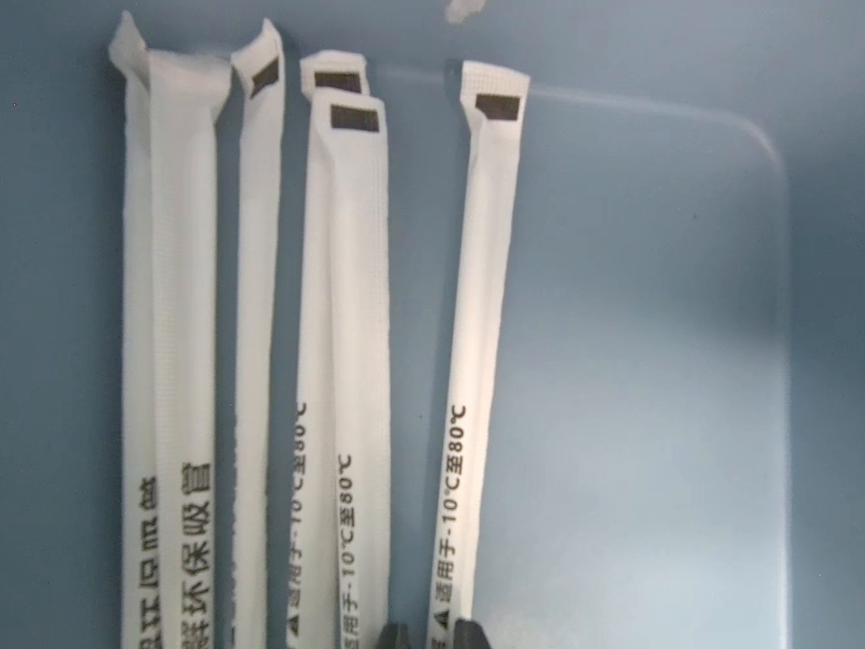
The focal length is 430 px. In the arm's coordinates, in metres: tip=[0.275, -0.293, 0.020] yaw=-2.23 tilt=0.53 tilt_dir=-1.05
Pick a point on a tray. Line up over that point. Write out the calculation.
Tray: pixel (660, 369)
Where the gripper would land: (425, 618)
Gap right in the image ≈ 0.061 m
Gap up in the image ≈ 0.054 m
Image right, in the arm's axes = (cos(yaw), sin(yaw)) = (cos(-2.23), sin(-2.23)) = (-0.612, -0.790)
Image up, in the arm's axes = (-sin(yaw), cos(yaw)) = (0.790, -0.612)
Move = gap right × image right + gap up × image up = 0.061 × (-0.612, -0.790) + 0.054 × (0.790, -0.612) = (0.005, -0.081) m
Goal = tip + move = (0.275, -0.293) + (0.005, -0.081) = (0.280, -0.374) m
Distance to move = √(0.005² + (-0.081)²) = 0.081 m
Already lined up (within 0.02 m)? 0.081 ≥ 0.02, so no
